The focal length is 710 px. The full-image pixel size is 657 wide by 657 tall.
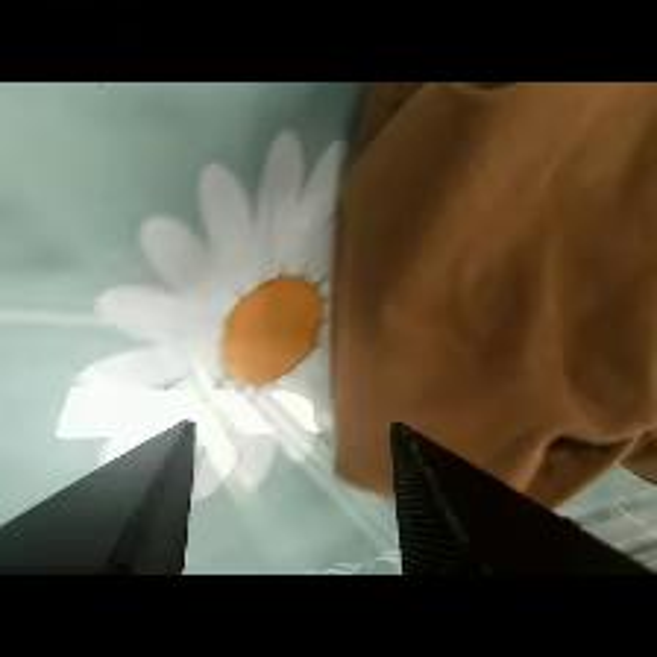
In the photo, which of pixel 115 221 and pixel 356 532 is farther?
pixel 356 532

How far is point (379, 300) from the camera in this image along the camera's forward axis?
0.763 ft

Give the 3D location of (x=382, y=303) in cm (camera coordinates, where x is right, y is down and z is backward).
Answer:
(2.5, -1.2, -23.3)

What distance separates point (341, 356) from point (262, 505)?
0.065 m

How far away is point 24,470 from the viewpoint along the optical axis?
7.62 inches

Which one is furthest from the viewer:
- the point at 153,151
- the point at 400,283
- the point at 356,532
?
the point at 356,532

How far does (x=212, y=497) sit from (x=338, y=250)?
9.4cm

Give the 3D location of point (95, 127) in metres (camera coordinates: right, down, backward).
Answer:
(-0.048, -0.049, -0.162)

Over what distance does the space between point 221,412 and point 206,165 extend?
0.080m

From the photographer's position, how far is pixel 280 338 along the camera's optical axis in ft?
0.736

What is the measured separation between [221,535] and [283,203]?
122mm

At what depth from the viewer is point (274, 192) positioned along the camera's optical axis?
202 millimetres

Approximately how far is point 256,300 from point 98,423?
0.058m

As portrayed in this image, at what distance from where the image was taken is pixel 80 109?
15.8 centimetres

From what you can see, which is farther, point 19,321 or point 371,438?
point 371,438

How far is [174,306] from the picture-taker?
0.196 m

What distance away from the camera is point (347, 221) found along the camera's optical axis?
0.710 feet

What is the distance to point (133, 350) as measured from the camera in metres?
0.195

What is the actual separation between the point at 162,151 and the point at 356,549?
0.669 ft

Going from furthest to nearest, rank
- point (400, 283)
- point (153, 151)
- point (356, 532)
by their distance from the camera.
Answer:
point (356, 532) → point (400, 283) → point (153, 151)

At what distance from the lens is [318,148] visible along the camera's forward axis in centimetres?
20.3

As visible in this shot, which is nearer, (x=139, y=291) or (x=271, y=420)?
(x=139, y=291)

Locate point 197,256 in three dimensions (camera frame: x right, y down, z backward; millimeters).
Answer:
(-30, -23, -193)
